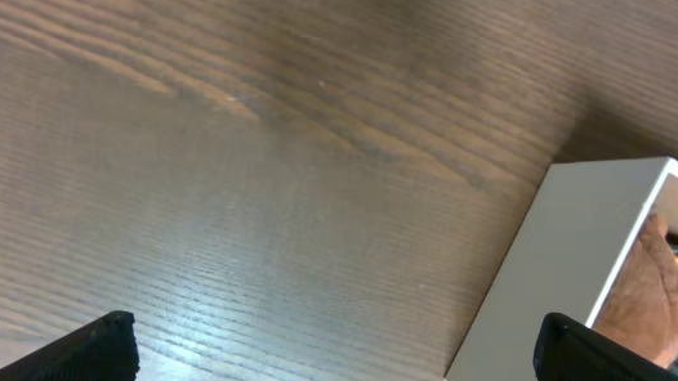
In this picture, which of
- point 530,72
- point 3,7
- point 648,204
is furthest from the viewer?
point 530,72

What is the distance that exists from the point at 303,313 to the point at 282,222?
6.8cm

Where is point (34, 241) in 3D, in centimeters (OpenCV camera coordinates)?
(-20.3, 3.4, 27.2)

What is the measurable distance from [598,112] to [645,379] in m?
0.328

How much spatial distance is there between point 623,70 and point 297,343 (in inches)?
13.23

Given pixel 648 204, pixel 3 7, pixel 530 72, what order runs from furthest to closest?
pixel 530 72
pixel 3 7
pixel 648 204

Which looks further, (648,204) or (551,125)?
(551,125)

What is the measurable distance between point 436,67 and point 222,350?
0.848 feet

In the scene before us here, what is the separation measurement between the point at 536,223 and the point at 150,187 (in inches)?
10.94

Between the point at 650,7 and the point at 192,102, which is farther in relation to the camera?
the point at 650,7

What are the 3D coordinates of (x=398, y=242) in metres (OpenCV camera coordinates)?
(0.044, 0.039, 0.313)

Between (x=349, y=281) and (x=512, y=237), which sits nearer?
(x=349, y=281)

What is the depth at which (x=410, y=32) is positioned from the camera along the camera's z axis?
311 mm

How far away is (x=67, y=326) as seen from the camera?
0.277 meters

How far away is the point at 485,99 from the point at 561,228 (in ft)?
0.358

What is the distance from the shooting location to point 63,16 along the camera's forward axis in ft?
0.893

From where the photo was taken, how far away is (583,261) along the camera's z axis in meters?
0.251

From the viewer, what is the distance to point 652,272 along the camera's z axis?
25.6 cm

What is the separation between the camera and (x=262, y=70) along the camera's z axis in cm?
29.4

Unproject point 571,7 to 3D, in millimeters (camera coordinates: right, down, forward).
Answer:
(184, -146, 331)

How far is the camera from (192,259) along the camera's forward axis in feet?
0.950

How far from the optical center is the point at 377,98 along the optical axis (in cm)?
30.8

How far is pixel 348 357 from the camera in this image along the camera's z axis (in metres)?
0.309
